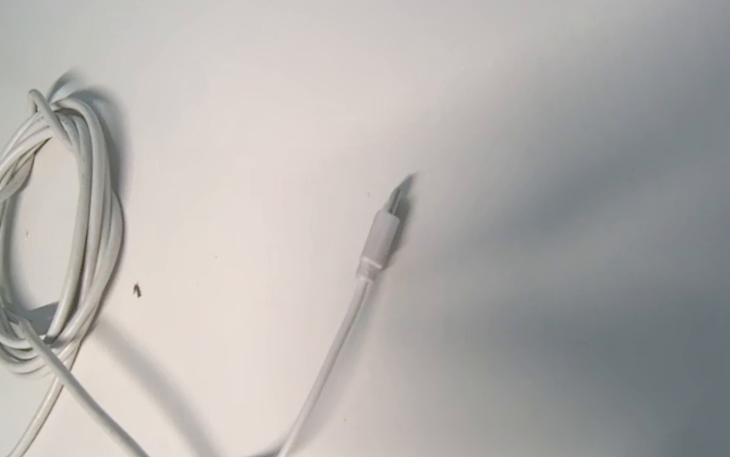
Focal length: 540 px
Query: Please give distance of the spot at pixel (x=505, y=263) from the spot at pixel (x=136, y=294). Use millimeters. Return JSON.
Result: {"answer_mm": 159}
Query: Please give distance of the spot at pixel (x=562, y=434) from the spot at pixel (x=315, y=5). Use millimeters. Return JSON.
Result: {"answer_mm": 155}
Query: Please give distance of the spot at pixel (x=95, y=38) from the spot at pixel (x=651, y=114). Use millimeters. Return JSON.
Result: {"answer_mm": 268}
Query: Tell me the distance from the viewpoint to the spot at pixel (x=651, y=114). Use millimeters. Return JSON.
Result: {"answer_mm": 131}
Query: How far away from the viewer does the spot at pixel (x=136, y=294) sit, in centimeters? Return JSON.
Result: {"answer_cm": 22.6}
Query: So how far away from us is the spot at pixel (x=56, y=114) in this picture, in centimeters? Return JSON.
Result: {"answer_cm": 27.0}
